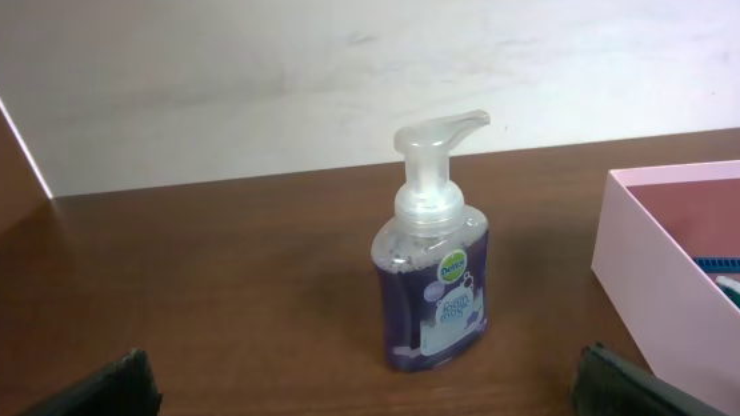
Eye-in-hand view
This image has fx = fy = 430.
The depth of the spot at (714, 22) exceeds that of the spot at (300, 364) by 21 cm.
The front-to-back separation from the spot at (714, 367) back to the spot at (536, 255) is 18 cm.
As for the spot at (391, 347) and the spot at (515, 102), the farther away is the spot at (515, 102).
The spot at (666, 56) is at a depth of 55 cm.
